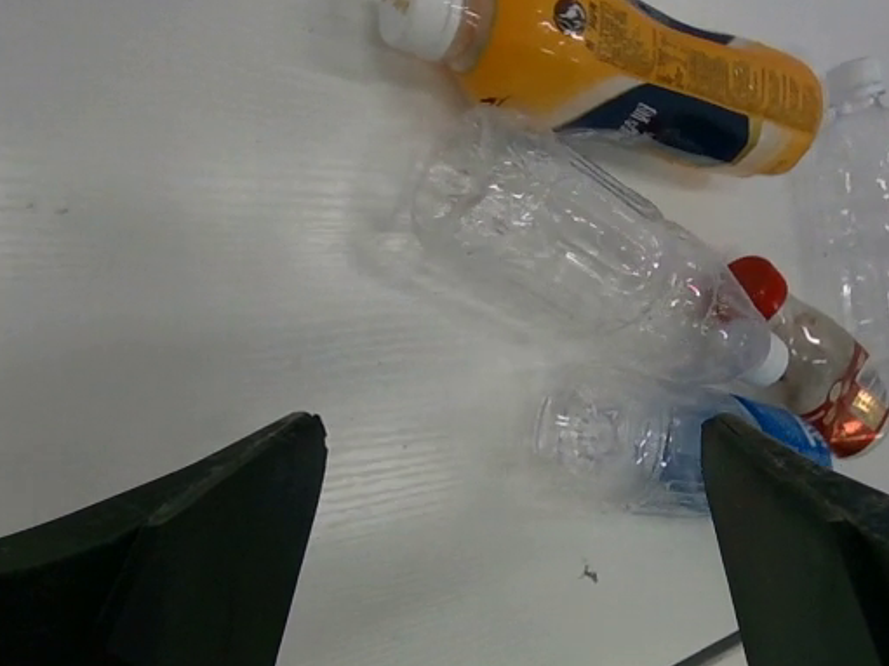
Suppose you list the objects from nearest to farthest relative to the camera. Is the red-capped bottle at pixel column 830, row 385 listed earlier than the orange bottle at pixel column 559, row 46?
no
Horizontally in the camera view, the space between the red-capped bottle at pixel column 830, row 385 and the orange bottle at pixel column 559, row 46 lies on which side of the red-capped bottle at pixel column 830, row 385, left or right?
left
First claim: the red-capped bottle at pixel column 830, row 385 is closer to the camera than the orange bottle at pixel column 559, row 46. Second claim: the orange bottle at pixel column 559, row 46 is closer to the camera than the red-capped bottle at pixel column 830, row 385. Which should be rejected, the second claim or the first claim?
the first claim
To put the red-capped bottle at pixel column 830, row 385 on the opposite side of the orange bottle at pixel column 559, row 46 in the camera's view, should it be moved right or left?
left
